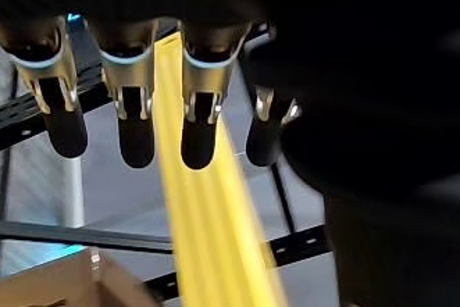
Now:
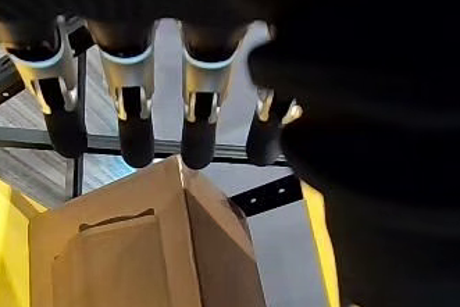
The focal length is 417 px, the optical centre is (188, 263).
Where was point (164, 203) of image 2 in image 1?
[77, 294]
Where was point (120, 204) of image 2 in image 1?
[31, 294]
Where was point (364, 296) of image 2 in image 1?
on the gripper
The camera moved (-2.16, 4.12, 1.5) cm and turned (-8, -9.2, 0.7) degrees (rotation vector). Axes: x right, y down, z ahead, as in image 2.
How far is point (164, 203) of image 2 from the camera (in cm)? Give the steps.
In image 1: (77, 294)
Lens distortion: small
Without the rotation = (77, 294) rotated by (8, 9.2, -0.7) degrees = (147, 236)
Disparity in y = 236 - 203 = 33 px
Pixels from centre = 236 - 263 = -27 px
Depth = (focal length · move down - pixels from centre · move ahead) / disparity = (417 · 4.12 - (-27) · 1.5) / 33 = (1718.04 - (-40.5)) / 33 = 1758.54 / 33 = 53.3 cm
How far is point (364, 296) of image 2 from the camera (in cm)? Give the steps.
In image 1: it moves with the camera, so can't triangulate
Depth by eye ≈ 7.3 cm
